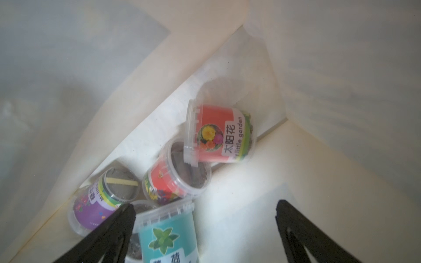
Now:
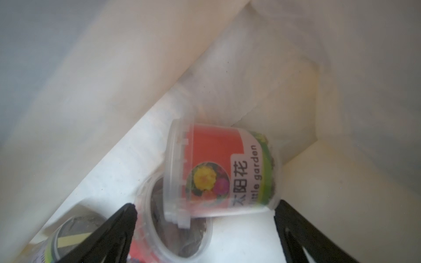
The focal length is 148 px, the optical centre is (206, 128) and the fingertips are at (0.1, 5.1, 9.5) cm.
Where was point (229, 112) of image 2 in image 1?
[228, 97]
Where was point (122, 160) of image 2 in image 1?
[150, 129]
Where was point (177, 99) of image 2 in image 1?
[192, 86]
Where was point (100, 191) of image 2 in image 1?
[132, 152]
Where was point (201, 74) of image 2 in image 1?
[209, 69]
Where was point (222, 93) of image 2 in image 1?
[223, 83]
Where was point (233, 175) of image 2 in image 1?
[225, 133]
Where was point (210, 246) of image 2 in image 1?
[210, 188]
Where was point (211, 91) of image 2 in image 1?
[216, 82]
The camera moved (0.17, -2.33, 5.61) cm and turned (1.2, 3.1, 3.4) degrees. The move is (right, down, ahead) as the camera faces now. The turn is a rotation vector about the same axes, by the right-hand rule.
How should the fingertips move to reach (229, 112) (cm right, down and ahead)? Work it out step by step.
Same point in image 1: (228, 97)
Lens distortion: small, but non-square pixels can throw off triangulation
Estimated depth ≈ 13.5 cm
Right of the camera ≈ 2.1 cm
Down from the camera ≈ -1.3 cm
Offset = (right, down, depth) - fingertips = (2.1, -1.3, 13.5) - (0.1, 5.1, 9.5) = (2.0, -6.4, 4.0) cm
Between the fingers? no
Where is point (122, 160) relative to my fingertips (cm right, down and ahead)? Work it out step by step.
Same point in image 1: (150, 129)
Lens distortion: small
Without the rotation = (150, 129) rotated by (-1.2, -3.1, -3.4) degrees = (141, 136)
Shift in y = 136 - 160 = -24 px
Pixels from centre = 136 - 128 = 8 px
Depth = (focal length × move down - pixels from centre × move ahead) / shift = (148 × (-2.33) - 8 × 5.61) / (-24) = (-344.84 - 44.88) / (-24) = -389.72 / (-24) = 16.2 cm
Right of the camera = (x - centre x) × depth / focal length = (122 - 206) × 16.2 / 148 = -9.2 cm
Down from the camera = (y - centre y) × depth / focal length = (160 - 128) × 16.2 / 148 = 3.5 cm
Offset = (right, down, depth) - fingertips = (-9.2, 3.5, 16.2) - (0.1, 5.1, 9.5) = (-9.3, -1.6, 6.7) cm
Between the fingers? no
